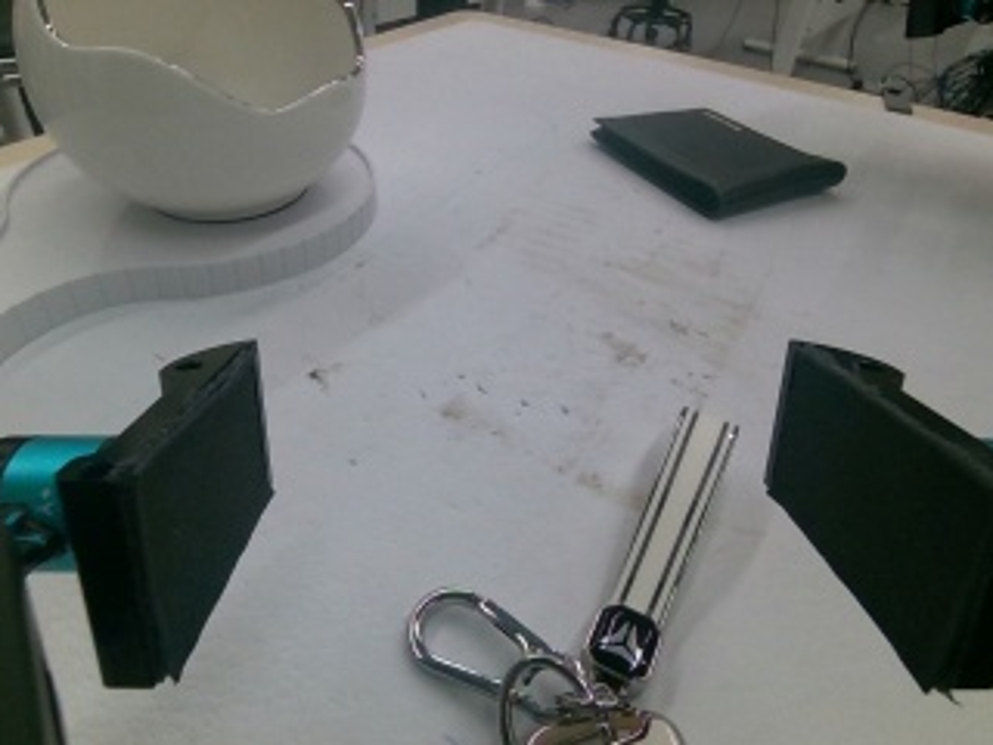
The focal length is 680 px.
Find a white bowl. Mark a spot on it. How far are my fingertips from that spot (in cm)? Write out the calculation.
Where the fingertips would meet: at (517, 417), depth ≈ 11.4 cm
White bowl: at (197, 94), depth ≈ 23.1 cm
Forward = object depth - fingertip depth = 23.1 - 11.4 = 11.7 cm
Right of the fingertips ≈ -10.0 cm
Down from the fingertips ≈ -10.4 cm
Total distance = √(forward² + right² + down²) = √(11.7² + (-10.0)² + (-10.4)²) = 18.6 cm
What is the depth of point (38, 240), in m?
0.27
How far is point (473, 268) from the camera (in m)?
0.30
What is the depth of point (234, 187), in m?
0.26
